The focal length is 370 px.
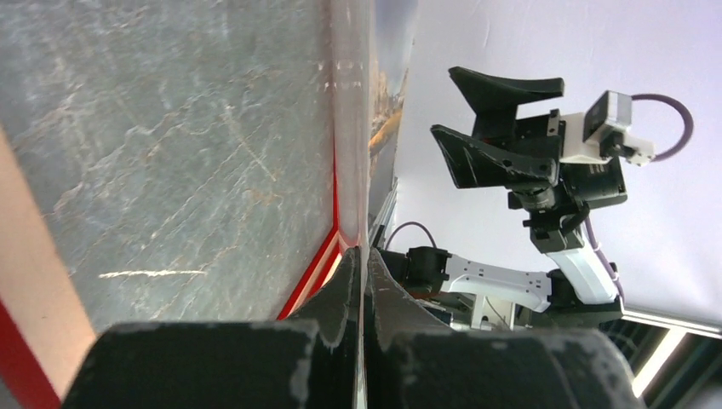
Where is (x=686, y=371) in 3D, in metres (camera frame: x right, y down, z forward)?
(2.227, 1.149, 2.552)

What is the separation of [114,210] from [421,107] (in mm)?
805

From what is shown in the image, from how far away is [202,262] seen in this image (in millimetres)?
198

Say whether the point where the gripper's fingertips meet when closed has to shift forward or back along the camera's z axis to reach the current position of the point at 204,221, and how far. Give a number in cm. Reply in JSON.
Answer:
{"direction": "forward", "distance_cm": 4.5}

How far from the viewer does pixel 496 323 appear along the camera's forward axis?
1162mm

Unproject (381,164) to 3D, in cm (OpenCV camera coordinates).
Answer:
(2.4, -6.8, 60.6)

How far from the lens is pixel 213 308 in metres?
0.22

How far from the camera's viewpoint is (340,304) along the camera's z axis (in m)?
0.09

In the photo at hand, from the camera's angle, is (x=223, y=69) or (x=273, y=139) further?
(x=273, y=139)

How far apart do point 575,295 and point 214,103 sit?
2.190 ft

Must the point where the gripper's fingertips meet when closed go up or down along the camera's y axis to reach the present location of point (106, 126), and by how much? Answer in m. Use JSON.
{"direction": "up", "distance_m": 0.047}

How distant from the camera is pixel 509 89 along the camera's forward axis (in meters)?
0.41

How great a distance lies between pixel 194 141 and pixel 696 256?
1146mm

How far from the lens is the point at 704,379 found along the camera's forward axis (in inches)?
99.19

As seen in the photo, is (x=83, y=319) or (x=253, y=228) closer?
(x=83, y=319)

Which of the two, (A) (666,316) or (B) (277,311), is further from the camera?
(A) (666,316)

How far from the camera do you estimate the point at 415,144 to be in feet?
3.04

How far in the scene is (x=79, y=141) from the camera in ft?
0.40

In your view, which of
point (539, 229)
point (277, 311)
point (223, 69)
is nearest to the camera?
point (223, 69)

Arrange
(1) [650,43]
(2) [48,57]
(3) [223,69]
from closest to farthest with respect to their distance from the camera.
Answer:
(2) [48,57] < (3) [223,69] < (1) [650,43]

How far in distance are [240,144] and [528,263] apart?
989mm

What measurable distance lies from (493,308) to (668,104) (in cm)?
71.4

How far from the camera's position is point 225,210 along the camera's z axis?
21.2cm

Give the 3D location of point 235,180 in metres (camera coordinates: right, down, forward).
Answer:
(-0.078, -0.015, 0.217)

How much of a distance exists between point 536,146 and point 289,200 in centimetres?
26.4

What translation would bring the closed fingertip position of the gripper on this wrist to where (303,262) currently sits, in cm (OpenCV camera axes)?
(-6.0, 3.7, 21.0)

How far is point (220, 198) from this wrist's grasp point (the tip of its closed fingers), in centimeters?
10.0
